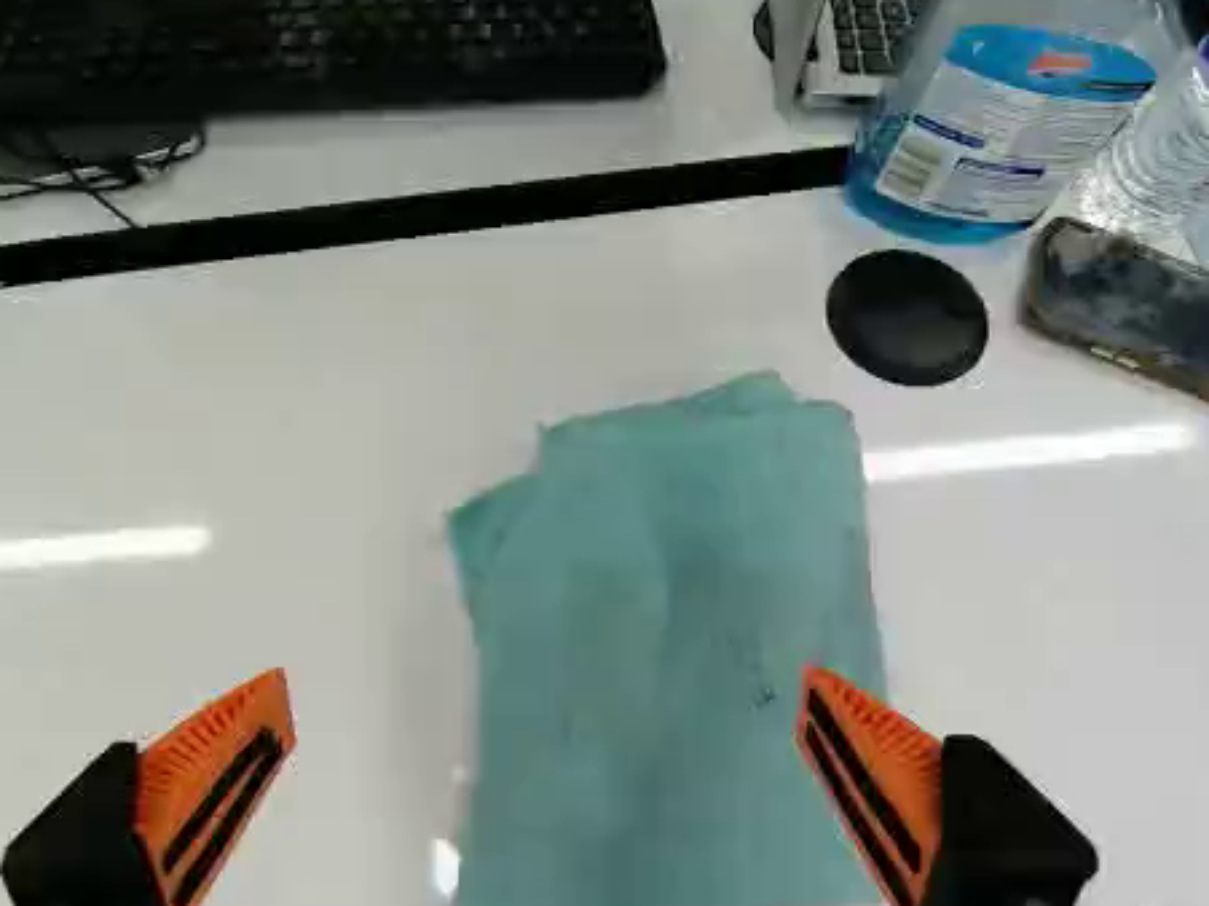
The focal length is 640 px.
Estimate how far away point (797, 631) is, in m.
0.28
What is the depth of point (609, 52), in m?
0.38
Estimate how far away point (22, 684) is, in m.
0.31
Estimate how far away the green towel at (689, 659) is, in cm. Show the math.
Real size ≈ 18.8 cm
Edges: (475, 664), (880, 655)
Apparent size = √((880 - 475)² + (664 - 655)²) = 405 px
Depth = focal length × real size / apparent size = 640 × 18.8 / 405 = 29.7 cm
